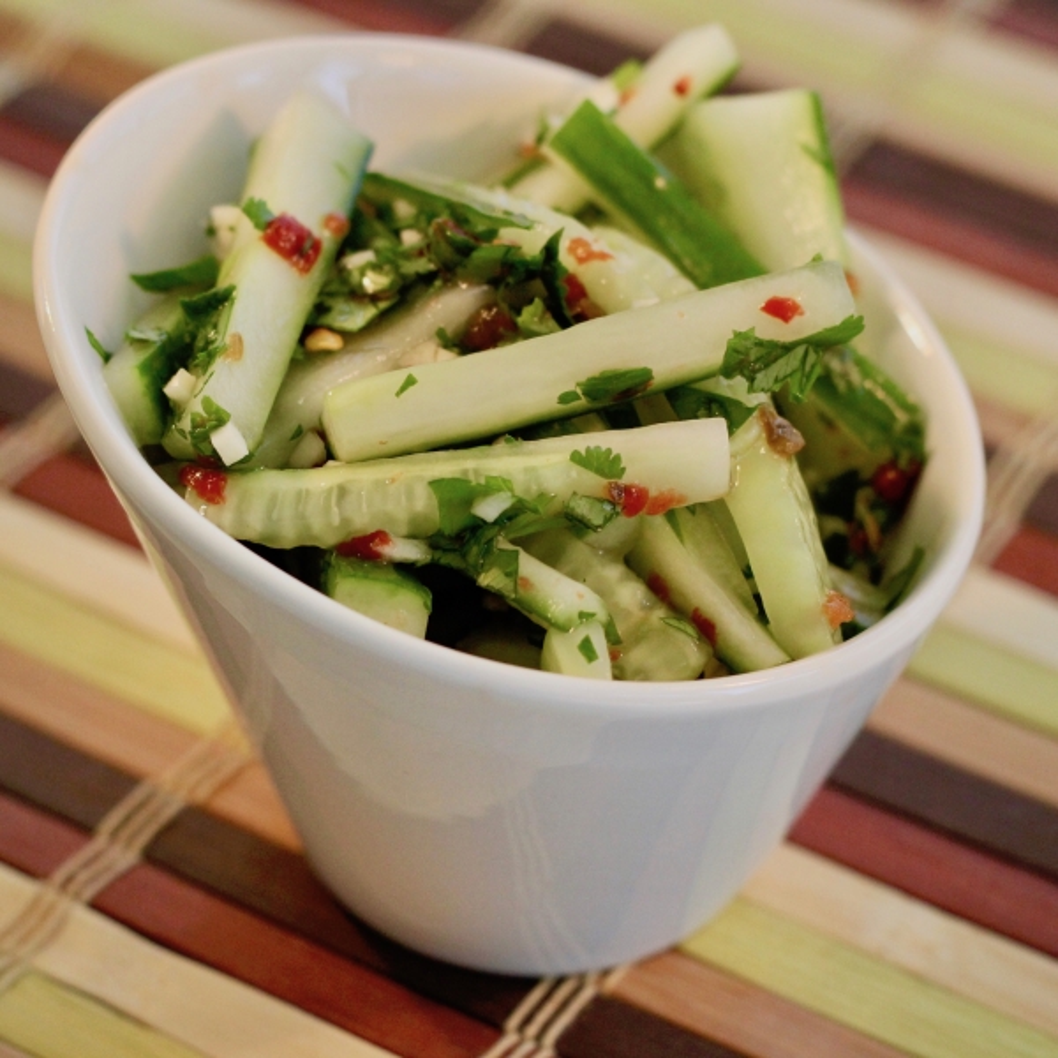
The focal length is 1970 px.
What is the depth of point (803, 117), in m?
0.273
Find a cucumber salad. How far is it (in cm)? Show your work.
Position in the image: (547, 385)
Edges: (89, 335), (921, 427)
Size in the image = sqrt((921 - 89)^2 + (427 - 335)^2) = 837 px
Physical size ≈ 10.1 cm
Distance = focal length * physical size / size in the image = 1970 * 10.1 / 837 = 23.8 cm
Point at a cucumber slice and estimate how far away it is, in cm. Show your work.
Position in the image: (572, 362)
Edges: (328, 436), (847, 288)
Size in the image = sqrt((847 - 328)^2 + (436 - 288)^2) = 540 px
Physical size ≈ 6.3 cm
Distance = focal length * physical size / size in the image = 1970 * 6.3 / 540 = 23.0 cm
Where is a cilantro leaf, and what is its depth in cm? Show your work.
Position in the image: (783, 358)
Edges: (720, 372), (863, 328)
Size in the image = sqrt((863 - 720)^2 + (372 - 328)^2) = 150 px
Physical size ≈ 1.8 cm
Distance = focal length * physical size / size in the image = 1970 * 1.8 / 150 = 23.6 cm
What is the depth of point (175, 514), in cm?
21.8
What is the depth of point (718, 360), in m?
0.231
